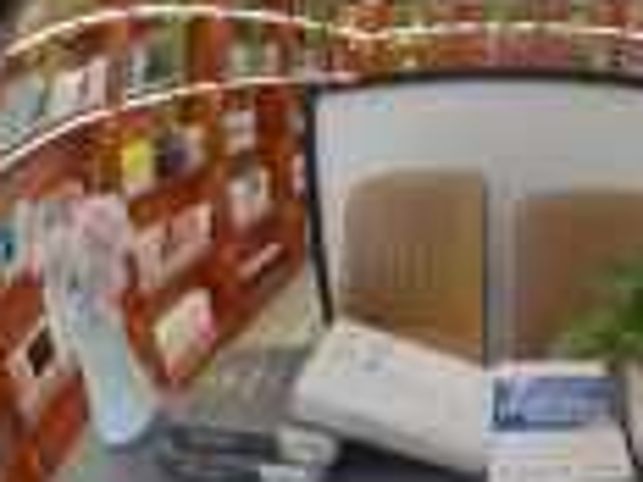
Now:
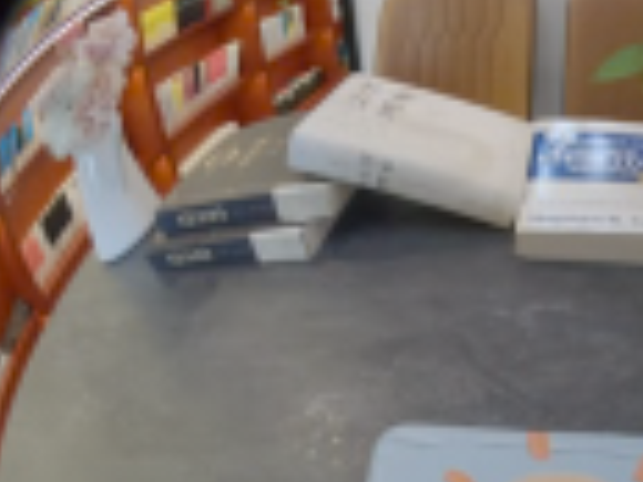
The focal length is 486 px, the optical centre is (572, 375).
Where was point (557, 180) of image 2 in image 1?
[518, 431]
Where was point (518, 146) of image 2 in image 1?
[483, 398]
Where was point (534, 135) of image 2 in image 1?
[495, 383]
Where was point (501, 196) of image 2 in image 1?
[473, 451]
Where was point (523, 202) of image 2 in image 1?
[492, 456]
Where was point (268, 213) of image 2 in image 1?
[274, 451]
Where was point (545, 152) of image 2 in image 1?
[506, 401]
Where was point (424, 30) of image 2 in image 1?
[385, 234]
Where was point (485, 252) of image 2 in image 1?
out of view
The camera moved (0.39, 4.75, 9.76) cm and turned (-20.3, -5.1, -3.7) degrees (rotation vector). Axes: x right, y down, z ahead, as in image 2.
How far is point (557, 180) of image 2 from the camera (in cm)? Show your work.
Match in image 1: (518, 431)
Lens distortion: too large to triangulate
Estimated depth ≈ 40.9 cm
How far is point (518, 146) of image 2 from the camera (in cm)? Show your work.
Match in image 1: (483, 398)
Lens distortion: too large to triangulate
Estimated depth ≈ 42.7 cm
